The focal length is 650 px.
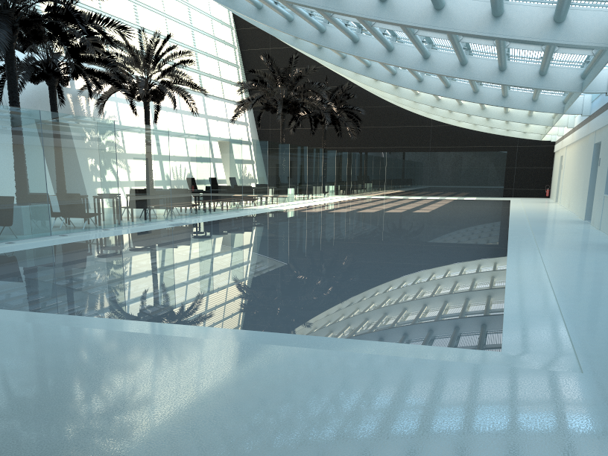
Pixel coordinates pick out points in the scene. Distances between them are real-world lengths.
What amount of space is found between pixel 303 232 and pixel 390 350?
1115 centimetres

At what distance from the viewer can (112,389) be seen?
4091mm

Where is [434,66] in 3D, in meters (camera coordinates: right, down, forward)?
(3.32, -4.01, 17.86)

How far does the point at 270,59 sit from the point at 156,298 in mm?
26140

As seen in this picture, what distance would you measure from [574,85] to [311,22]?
21.6 feet

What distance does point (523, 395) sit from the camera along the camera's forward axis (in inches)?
161

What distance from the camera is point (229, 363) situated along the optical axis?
15.5ft

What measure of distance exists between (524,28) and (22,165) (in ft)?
32.3

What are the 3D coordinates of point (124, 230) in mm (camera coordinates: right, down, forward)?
(-4508, 66, 16408)

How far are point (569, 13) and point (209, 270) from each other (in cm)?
701

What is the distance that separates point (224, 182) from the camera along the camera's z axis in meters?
23.7

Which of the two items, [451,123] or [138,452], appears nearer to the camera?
[138,452]

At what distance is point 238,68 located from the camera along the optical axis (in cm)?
4468

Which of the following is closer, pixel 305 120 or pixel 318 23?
pixel 318 23

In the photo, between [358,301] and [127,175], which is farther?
[127,175]

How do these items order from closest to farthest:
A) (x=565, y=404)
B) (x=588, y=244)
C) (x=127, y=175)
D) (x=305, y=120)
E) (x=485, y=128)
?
(x=565, y=404)
(x=588, y=244)
(x=127, y=175)
(x=485, y=128)
(x=305, y=120)

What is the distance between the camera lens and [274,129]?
45.3 m

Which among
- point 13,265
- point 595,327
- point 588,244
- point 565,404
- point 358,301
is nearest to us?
point 565,404

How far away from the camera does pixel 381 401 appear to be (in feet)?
12.9

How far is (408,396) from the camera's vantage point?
4.04 m

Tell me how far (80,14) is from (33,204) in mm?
3939

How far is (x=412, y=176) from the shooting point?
41.6 meters

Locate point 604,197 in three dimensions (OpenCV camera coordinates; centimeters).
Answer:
(757, -70, 1714)
